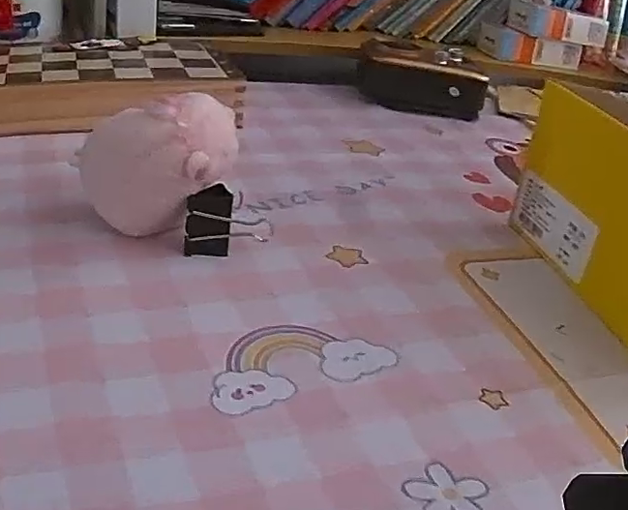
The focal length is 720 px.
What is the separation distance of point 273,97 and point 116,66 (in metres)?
0.179

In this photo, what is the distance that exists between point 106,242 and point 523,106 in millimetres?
576

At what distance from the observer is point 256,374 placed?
35.0 cm

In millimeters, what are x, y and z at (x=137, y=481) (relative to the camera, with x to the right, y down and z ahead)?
(-71, 91, 277)

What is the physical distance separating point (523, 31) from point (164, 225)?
655 mm

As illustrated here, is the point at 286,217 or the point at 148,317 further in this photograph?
the point at 286,217

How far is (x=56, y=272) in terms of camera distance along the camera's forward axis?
0.399 meters

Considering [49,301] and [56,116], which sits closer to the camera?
[49,301]

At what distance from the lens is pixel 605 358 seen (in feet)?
1.354

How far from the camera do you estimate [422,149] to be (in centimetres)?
66.2

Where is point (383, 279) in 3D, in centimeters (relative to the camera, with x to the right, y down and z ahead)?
(4.3, 1.4, 44.8)

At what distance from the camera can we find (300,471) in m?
0.297

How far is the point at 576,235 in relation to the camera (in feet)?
1.558

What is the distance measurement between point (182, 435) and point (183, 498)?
0.116 feet

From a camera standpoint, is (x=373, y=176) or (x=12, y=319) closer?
(x=12, y=319)

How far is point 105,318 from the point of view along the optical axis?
0.370 meters

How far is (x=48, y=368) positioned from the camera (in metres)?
0.327
